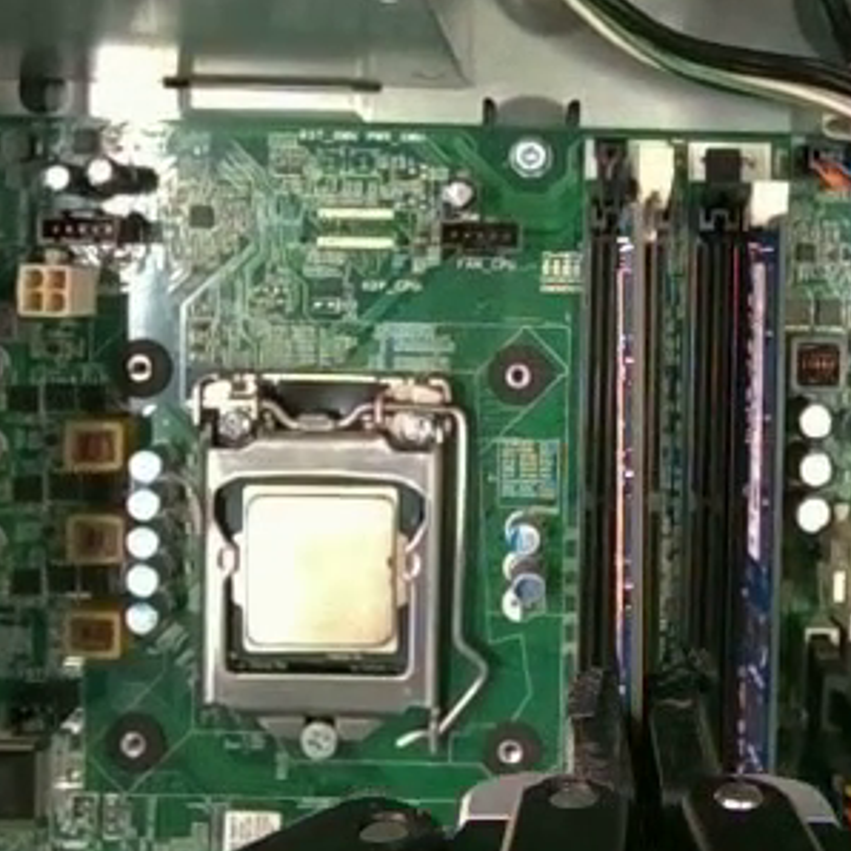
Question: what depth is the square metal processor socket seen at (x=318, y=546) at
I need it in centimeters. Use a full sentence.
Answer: The depth of the square metal processor socket seen at (x=318, y=546) is 21.9 cm.

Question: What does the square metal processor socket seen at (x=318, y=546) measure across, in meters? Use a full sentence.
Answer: A gripper closing on the square metal processor socket seen at (x=318, y=546) needs an opening of about 0.030 m.

